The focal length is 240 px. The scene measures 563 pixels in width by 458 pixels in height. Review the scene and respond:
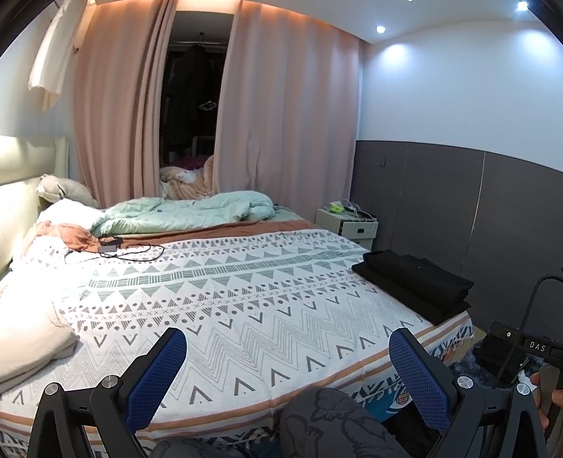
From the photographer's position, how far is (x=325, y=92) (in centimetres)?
199.4

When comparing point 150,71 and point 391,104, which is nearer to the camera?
point 150,71

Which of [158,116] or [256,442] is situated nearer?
[256,442]

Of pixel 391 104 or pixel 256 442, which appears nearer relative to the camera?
pixel 256 442

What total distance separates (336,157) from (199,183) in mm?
1268

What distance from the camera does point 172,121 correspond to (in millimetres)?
1930

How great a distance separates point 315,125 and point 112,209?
69.70 inches

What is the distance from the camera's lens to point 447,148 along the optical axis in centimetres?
141.9

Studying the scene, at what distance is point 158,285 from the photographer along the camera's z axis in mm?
713

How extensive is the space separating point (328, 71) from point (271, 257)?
192.8 centimetres

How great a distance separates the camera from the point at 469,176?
1279 millimetres

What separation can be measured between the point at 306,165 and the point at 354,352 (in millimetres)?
1866

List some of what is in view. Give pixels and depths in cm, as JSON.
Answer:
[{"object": "bedside cabinet", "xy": [351, 225], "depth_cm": 196.7}, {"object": "patterned bedspread", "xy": [245, 300], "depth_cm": 67.0}]

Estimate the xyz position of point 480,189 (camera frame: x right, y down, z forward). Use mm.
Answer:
(1296, -309, 1201)

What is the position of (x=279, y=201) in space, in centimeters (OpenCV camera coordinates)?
(-1.8, -24.5, 215.9)

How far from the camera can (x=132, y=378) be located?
2.69 inches

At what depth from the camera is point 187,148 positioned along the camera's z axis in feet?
7.61

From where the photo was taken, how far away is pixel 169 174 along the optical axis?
1790 mm
